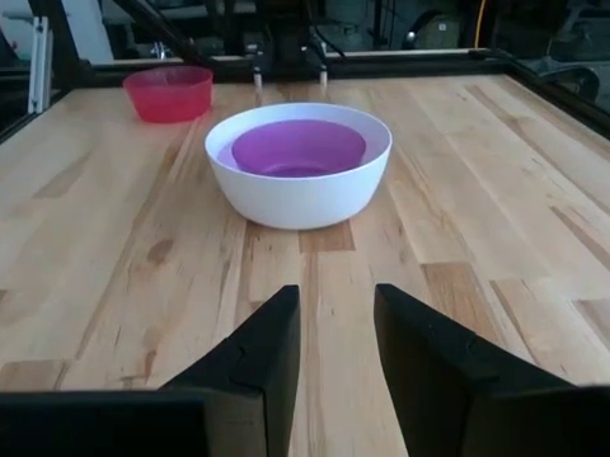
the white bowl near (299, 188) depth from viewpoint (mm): 308
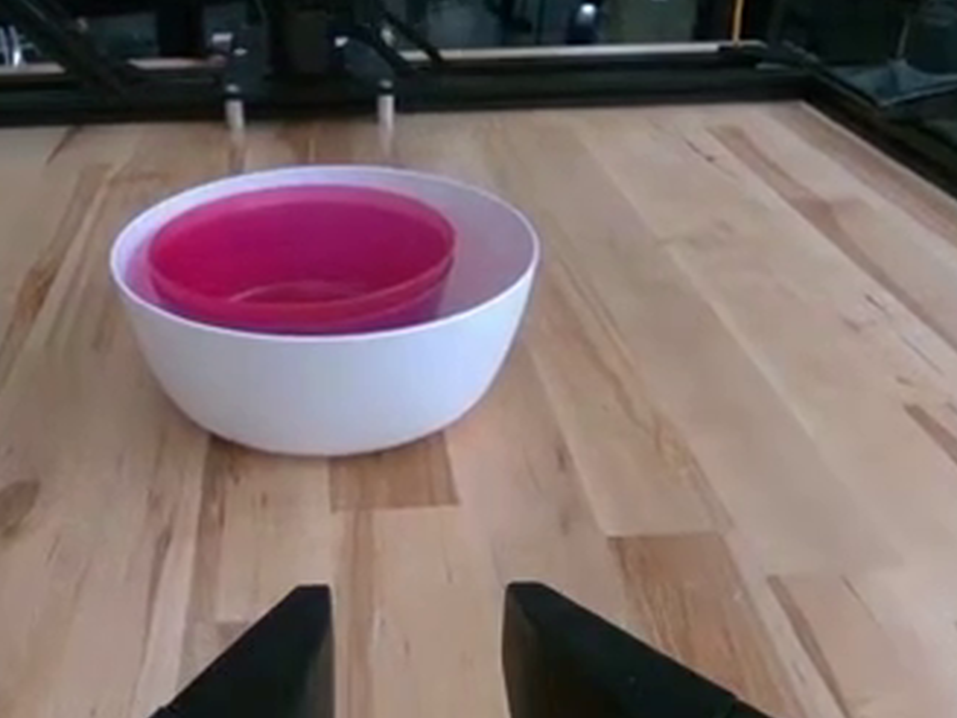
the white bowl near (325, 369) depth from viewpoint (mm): 311
